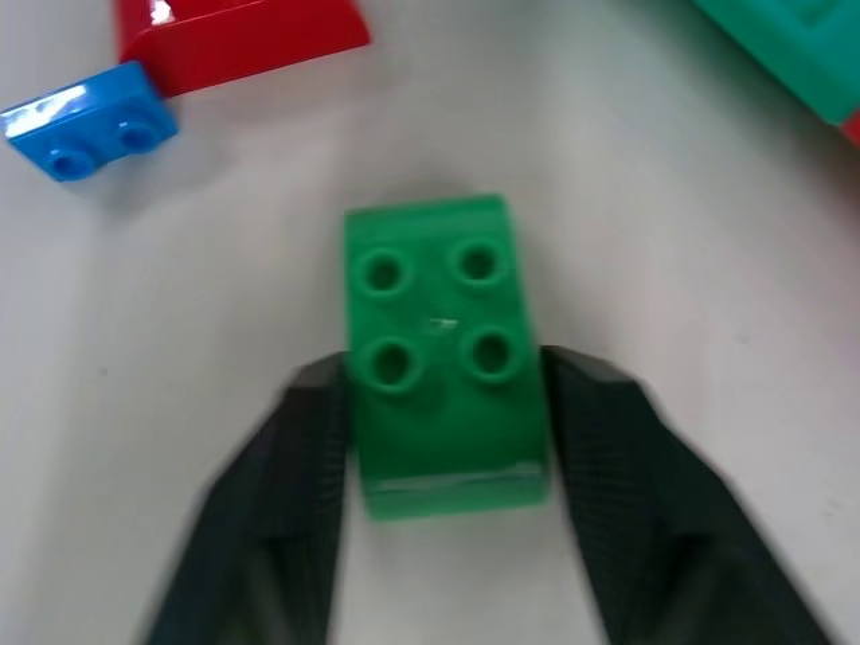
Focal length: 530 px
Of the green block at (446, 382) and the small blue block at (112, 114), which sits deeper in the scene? the small blue block
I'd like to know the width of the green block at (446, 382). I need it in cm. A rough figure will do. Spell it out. three centimetres
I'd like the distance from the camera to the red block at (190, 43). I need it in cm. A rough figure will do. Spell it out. twelve centimetres
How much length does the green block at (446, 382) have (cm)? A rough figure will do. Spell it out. five centimetres
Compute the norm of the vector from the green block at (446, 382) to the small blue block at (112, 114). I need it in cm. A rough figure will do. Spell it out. nine centimetres
